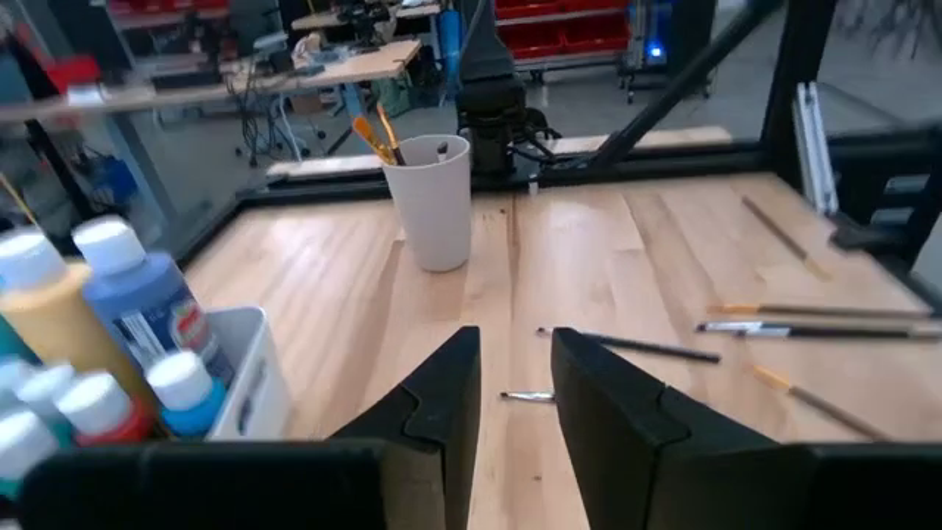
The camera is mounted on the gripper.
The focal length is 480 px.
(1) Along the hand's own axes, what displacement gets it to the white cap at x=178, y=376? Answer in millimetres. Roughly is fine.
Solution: left 171; down 87; forward 124
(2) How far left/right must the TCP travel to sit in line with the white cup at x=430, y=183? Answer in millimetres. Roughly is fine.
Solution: left 51
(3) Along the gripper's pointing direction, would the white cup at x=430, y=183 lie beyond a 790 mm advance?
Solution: no
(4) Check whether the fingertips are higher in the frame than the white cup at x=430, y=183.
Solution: no
